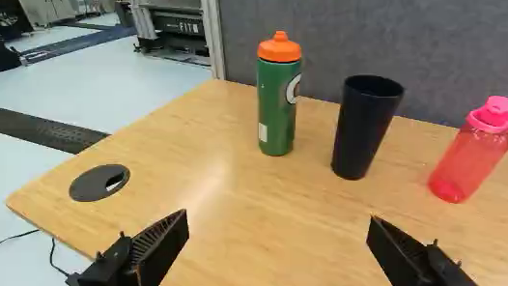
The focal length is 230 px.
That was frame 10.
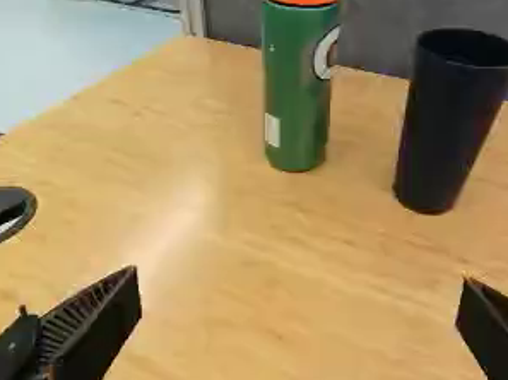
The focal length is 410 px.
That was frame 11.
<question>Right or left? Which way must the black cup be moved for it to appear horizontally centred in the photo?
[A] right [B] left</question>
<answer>[B] left</answer>
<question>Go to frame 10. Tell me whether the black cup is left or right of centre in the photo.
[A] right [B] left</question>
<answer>[A] right</answer>
